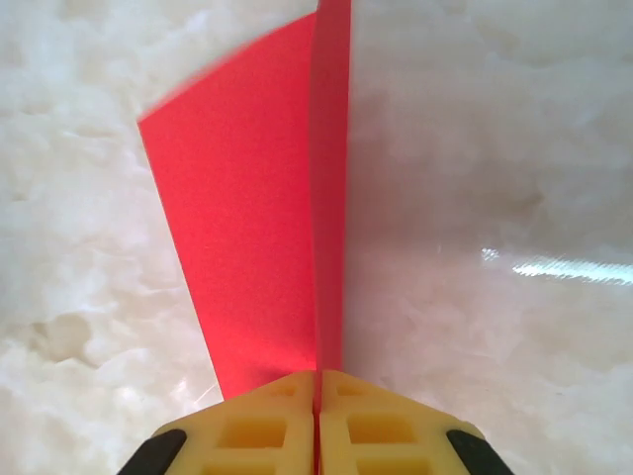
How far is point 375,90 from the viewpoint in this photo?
14.4cm

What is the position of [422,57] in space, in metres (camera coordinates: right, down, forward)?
(0.038, -0.066, 0.139)

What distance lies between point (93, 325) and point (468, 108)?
193 millimetres

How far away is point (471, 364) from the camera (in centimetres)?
14.2

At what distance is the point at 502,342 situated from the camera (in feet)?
0.455

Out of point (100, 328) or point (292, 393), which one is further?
point (100, 328)

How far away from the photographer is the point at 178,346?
176 millimetres

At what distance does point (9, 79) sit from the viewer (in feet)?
0.635

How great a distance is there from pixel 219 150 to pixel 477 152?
0.101 metres

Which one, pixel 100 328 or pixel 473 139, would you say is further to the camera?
pixel 100 328

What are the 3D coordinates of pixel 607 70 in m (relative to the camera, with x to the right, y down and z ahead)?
(0.094, -0.055, 0.124)

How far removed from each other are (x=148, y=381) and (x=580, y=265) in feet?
0.609

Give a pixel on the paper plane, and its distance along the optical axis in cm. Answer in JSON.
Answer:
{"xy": [247, 229], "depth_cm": 16.2}

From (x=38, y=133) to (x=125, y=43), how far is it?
6.5cm

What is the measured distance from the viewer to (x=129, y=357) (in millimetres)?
185

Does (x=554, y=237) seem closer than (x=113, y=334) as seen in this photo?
Yes

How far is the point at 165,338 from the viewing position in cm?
17.8

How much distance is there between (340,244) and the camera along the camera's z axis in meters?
0.151
